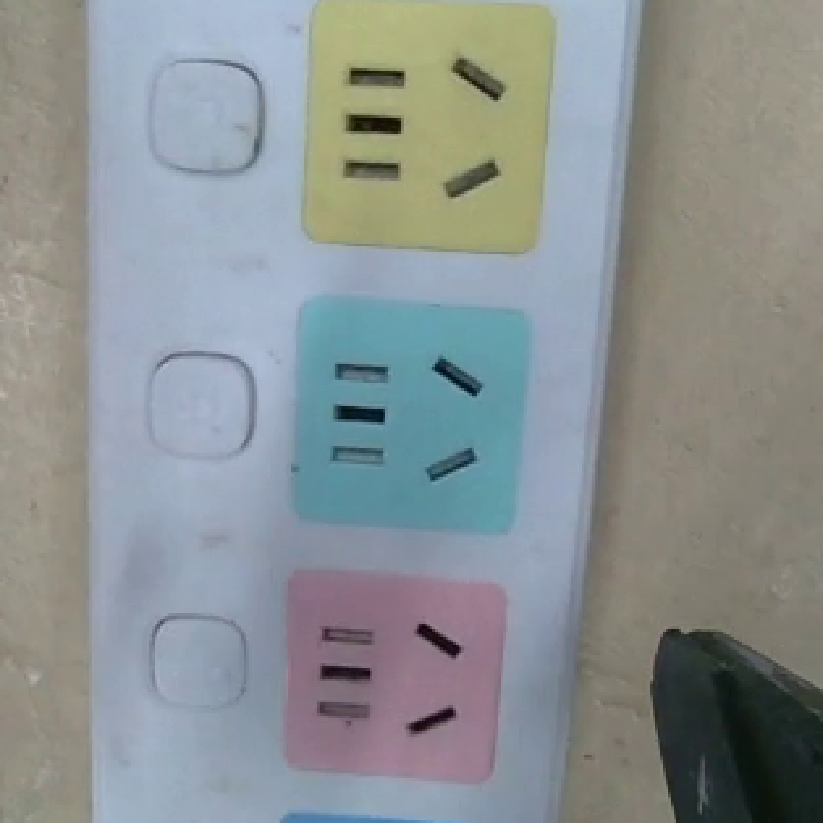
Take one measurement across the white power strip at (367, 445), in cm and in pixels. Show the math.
Actual size ≈ 7.6 cm
Opposite edges: (90, 445), (593, 445)
Size in pixels = 593 − 90 = 503 px
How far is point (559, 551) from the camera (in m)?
0.171
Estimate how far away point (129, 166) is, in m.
0.162
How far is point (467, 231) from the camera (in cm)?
16.1
